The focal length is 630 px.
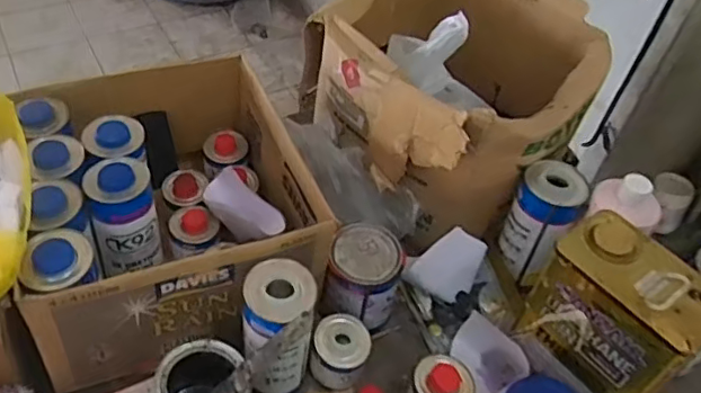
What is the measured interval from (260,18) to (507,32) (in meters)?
1.795

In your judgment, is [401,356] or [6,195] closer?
[6,195]

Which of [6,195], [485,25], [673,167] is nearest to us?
[6,195]

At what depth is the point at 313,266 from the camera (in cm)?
81.2

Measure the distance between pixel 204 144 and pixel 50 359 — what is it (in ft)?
1.387

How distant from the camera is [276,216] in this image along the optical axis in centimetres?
88.6

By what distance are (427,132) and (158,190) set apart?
0.411m

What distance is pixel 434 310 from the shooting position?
944 mm

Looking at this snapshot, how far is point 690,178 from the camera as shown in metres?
1.729

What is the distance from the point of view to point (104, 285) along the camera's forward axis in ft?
2.190

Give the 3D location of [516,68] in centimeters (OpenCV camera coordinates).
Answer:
(29.0, -22.8, 114.4)

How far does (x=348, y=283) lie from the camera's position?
84.1 cm

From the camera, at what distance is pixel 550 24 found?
3.396ft

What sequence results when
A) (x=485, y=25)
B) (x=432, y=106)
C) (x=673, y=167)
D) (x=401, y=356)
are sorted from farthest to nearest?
1. (x=673, y=167)
2. (x=485, y=25)
3. (x=401, y=356)
4. (x=432, y=106)

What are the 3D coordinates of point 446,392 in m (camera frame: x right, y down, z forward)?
(0.114, 0.236, 0.802)

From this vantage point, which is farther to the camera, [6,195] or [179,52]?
[179,52]

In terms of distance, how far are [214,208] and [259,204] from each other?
0.069 meters

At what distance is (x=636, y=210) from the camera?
32.71 inches

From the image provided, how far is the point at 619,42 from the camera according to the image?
1554mm

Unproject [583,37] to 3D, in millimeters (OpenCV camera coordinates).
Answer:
(351, -243, 996)

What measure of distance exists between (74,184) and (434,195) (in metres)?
0.488

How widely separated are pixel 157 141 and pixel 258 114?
168 mm

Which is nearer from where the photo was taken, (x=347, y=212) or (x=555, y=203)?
(x=555, y=203)
